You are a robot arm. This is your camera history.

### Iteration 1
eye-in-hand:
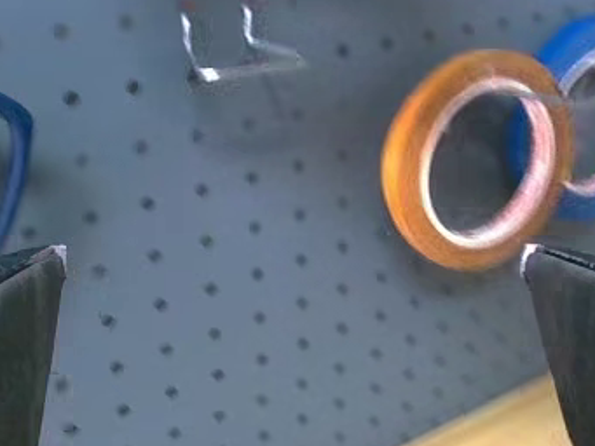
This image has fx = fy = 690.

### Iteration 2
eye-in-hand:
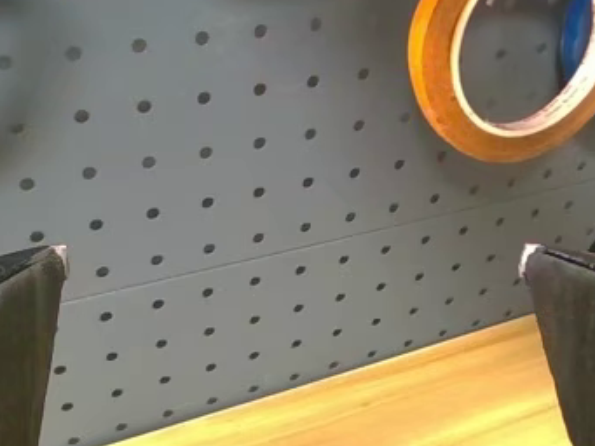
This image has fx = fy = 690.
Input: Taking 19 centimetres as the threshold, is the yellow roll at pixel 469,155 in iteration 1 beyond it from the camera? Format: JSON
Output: {"result": true}
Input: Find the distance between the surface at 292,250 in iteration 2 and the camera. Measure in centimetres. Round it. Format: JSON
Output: {"result_cm": 33}
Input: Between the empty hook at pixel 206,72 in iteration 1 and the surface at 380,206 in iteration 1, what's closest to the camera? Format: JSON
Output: {"result": "empty hook at pixel 206,72 in iteration 1"}
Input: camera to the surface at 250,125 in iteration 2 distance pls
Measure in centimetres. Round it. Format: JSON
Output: {"result_cm": 29}
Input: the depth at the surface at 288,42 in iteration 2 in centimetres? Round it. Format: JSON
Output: {"result_cm": 27}
